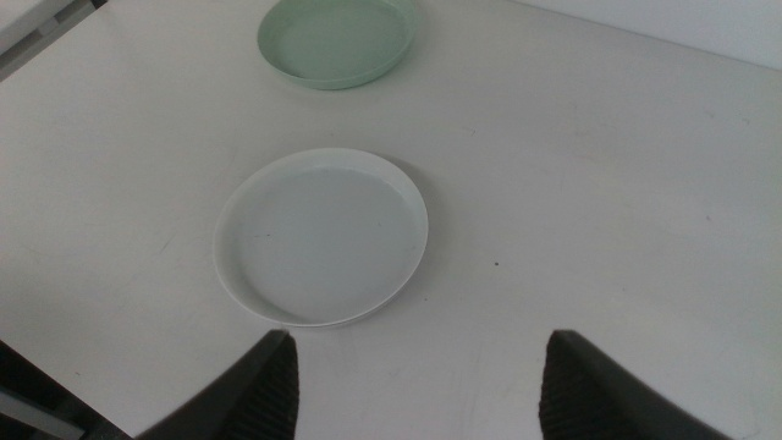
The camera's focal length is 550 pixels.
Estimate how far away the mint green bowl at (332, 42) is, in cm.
64.5
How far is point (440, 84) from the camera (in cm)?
59.0
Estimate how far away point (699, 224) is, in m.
0.462
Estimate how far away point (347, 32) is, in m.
0.650
